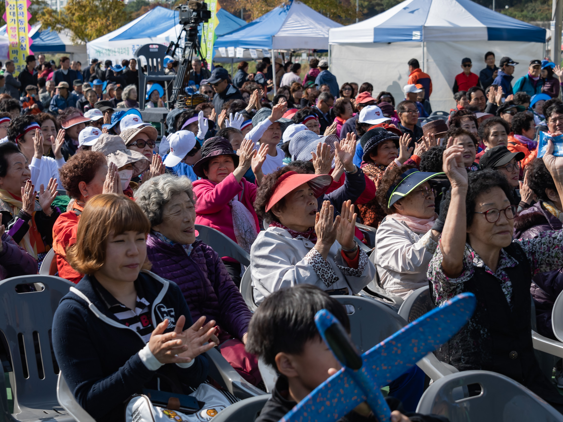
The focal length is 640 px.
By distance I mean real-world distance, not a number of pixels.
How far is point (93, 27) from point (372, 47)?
28256 millimetres

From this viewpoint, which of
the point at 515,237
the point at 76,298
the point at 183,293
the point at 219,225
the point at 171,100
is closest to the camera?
the point at 76,298

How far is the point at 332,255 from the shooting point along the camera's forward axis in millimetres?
3281

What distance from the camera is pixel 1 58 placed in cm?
1988

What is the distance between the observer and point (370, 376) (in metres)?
1.16

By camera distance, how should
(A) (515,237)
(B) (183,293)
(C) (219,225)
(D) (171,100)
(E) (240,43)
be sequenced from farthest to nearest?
1. (E) (240,43)
2. (D) (171,100)
3. (C) (219,225)
4. (A) (515,237)
5. (B) (183,293)

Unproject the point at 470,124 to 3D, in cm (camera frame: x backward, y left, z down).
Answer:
(-691, -203, -93)

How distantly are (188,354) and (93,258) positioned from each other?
567mm

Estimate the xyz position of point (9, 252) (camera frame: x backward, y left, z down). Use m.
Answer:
(-3.35, 1.42, 0.22)

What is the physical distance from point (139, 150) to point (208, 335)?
12.8 ft

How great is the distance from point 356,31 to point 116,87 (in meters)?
5.81

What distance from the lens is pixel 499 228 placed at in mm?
2569

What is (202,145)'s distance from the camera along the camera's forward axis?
16.7 feet

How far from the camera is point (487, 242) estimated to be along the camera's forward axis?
2.59 meters

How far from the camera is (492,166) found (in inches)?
186

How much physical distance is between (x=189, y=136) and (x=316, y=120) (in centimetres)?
239

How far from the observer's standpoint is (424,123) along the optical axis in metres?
6.43

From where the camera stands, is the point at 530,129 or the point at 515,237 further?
the point at 530,129

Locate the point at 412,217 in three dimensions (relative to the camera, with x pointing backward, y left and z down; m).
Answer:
(-3.60, -0.73, 0.03)

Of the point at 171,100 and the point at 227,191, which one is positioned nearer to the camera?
the point at 227,191

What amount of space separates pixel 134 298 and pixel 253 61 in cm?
4035

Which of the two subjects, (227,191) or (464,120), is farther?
(464,120)

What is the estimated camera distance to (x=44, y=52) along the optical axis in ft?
101
